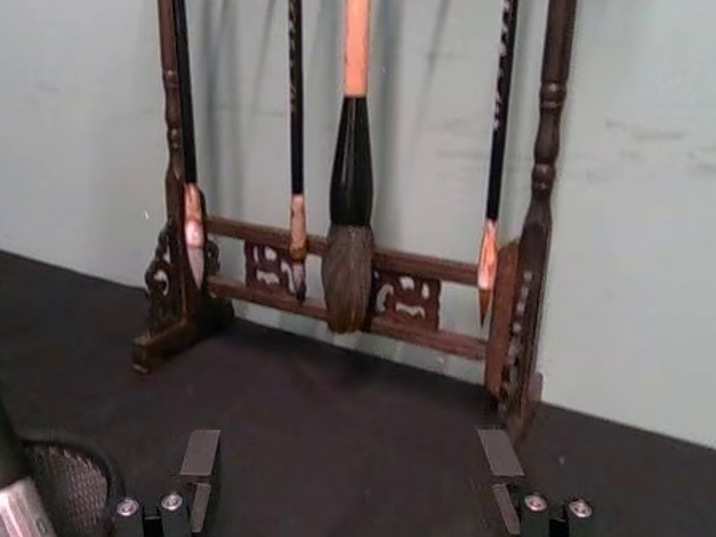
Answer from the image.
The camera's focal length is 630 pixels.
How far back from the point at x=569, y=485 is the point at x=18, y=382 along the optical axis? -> 8.3 cm
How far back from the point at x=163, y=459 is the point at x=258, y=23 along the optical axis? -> 8.6 cm
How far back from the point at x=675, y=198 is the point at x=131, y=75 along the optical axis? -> 17.5 cm
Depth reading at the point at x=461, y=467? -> 35.6 cm
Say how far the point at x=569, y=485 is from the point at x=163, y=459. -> 22.4 cm
